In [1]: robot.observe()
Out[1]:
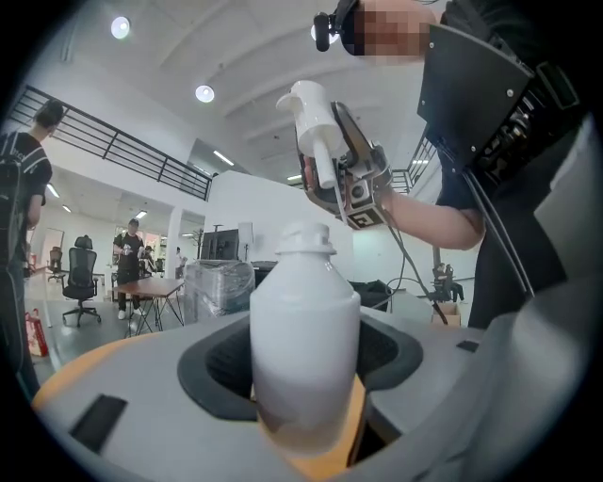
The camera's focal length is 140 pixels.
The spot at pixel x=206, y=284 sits 1.6m from the camera.
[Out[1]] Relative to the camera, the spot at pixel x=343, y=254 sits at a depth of 3.3m.
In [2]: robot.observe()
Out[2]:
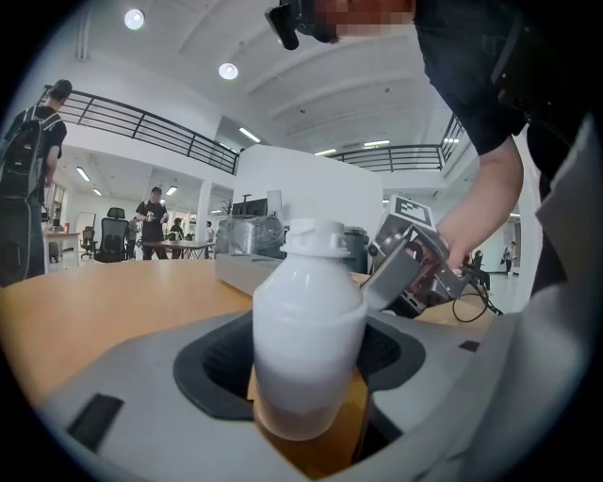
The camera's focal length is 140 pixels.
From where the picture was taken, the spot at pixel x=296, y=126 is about 7.6m away.
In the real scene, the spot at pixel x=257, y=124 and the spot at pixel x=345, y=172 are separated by 6.6m, point to point.
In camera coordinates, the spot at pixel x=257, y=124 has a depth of 6.5m.
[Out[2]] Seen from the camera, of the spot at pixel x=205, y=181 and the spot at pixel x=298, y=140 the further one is the spot at pixel x=298, y=140.
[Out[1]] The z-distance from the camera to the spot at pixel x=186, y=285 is 1.7m.
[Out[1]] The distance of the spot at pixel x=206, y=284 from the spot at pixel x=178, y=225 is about 4.5m.
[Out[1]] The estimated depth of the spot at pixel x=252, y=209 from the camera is 4.5m.
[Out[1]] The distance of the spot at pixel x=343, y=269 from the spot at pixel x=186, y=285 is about 3.1m.
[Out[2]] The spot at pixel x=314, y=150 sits 9.7m from the camera.
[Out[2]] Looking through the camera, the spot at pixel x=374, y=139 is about 7.6m away.
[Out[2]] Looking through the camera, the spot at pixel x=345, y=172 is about 3.5m away.
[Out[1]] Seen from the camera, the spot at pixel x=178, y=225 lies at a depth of 4.4m.
